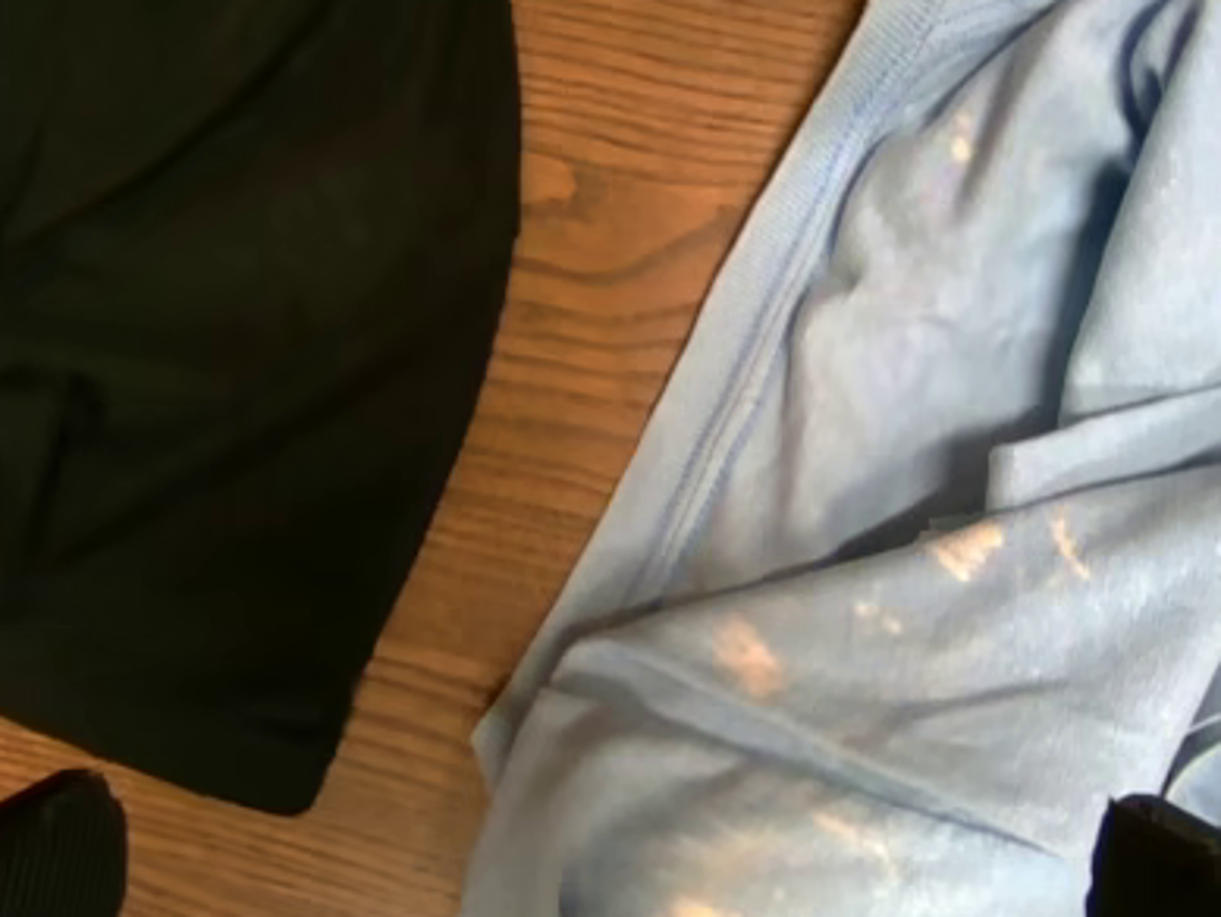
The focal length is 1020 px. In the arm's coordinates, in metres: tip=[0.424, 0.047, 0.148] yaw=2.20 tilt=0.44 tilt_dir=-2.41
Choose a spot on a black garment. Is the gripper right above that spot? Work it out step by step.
Black garment: at (64, 158)
Spot straight below the gripper: (639, 599)
Offset right in the picture ≈ -0.136 m
Offset up in the picture ≈ 0.102 m
Picture right, in the arm's axes = (cos(yaw), sin(yaw)) = (cos(2.20), sin(2.20)) = (-0.589, 0.808)
Picture up, in the arm's axes = (-sin(yaw), cos(yaw)) = (-0.808, -0.589)
Move = offset right × picture right + offset up × picture up = -0.136 × (-0.589, 0.808) + 0.102 × (-0.808, -0.589) = (-0.002, -0.170) m
New position = tip + move = (0.424, 0.047) + (-0.002, -0.170) = (0.422, -0.123) m
Distance to move = √((-0.002)² + (-0.170)²) = 0.170 m
Lined up (within 0.02 m)? 0.170 ≥ 0.02, so no
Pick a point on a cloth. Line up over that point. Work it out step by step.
Cloth: at (1109, 513)
Spot straight below the gripper: (639, 599)
Offset right in the picture ≈ 0.094 m
Offset up in the picture ≈ 0.024 m
Picture right, in the arm's axes = (cos(yaw), sin(yaw)) = (cos(2.20), sin(2.20)) = (-0.589, 0.808)
Picture up, in the arm's axes = (-sin(yaw), cos(yaw)) = (-0.808, -0.589)
Move = offset right × picture right + offset up × picture up = 0.094 × (-0.589, 0.808) + 0.024 × (-0.808, -0.589) = (-0.075, 0.062) m
New position = tip + move = (0.424, 0.047) + (-0.075, 0.062) = (0.349, 0.109) m
Distance to move = √((-0.075)² + 0.062²) = 0.097 m
Already lined up (within 0.02 m)? 0.097 ≥ 0.02, so no
